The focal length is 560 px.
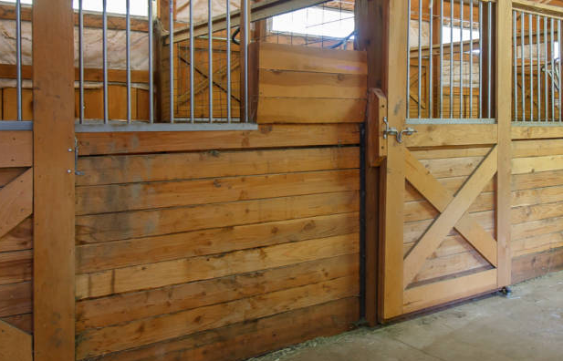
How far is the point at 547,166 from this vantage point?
412 centimetres

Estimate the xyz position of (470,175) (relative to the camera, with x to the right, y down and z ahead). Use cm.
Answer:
(127, -3, 364)

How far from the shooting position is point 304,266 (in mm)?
3082

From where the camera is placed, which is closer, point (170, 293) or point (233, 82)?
point (170, 293)

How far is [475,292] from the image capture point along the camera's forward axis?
374 centimetres

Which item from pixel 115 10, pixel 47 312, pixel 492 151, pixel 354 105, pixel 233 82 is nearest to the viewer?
pixel 47 312

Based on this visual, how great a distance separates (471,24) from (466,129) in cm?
73

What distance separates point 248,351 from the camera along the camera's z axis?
2951 millimetres

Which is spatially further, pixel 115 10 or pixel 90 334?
pixel 115 10

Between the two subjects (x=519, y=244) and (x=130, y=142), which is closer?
(x=130, y=142)

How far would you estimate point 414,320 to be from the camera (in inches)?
135

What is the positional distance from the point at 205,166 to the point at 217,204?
194 mm

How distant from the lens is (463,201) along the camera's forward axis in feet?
11.8

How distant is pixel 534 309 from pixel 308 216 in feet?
5.47

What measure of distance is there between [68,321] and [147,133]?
2.66ft

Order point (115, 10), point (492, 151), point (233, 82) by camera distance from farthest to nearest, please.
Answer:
point (115, 10), point (233, 82), point (492, 151)

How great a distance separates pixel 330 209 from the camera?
3152mm

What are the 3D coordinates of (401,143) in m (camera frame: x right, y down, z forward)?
(0.71, -0.22, 3.24)

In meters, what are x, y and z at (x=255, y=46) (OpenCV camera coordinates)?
(-0.12, -0.68, 2.85)

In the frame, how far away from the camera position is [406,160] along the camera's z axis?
130 inches

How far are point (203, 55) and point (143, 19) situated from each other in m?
2.31

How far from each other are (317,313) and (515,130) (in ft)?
6.50

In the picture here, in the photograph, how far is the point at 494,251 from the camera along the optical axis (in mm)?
3814
